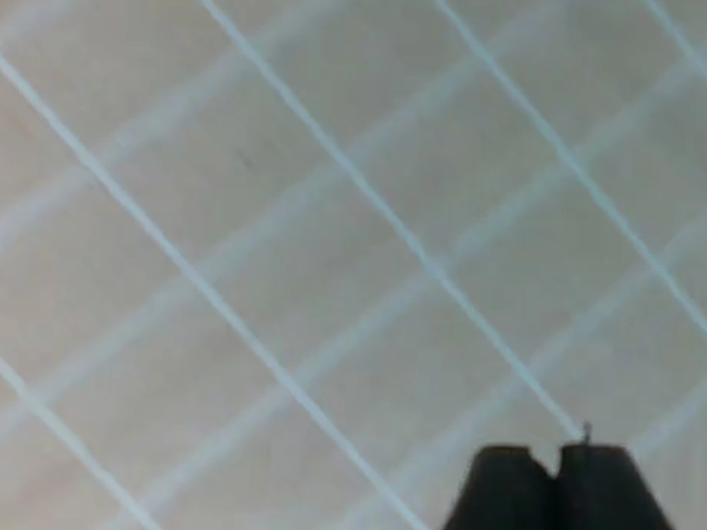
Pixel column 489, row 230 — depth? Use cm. 37.0 cm, roughly.
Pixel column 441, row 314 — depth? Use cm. 36.8 cm, roughly.
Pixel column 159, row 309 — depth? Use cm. 35.7 cm, roughly.
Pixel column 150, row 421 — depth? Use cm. 35.6 cm, roughly.
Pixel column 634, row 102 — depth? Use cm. 37.6 cm, roughly.
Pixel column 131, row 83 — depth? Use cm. 35.6 cm, roughly.
